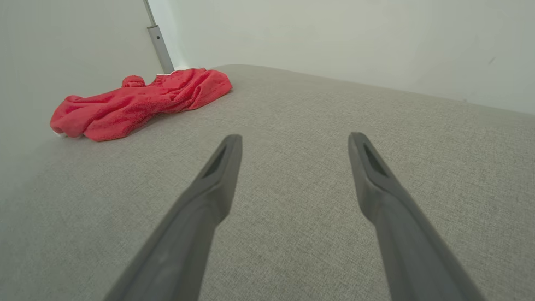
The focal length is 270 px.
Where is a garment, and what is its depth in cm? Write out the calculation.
Pixel: (134, 102)
Edge pixels: (54, 131), (224, 74)
Size in pixels = sqrt((224 - 54)^2 + (131 - 74)^2) = 179 px
Actual size: about 24.4 cm
Distance = focal length * actual size / size in pixels = 270 * 24.4 / 179 = 36.8 cm
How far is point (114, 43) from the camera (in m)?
0.971
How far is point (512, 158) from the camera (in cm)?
22.5
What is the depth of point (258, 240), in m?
0.189
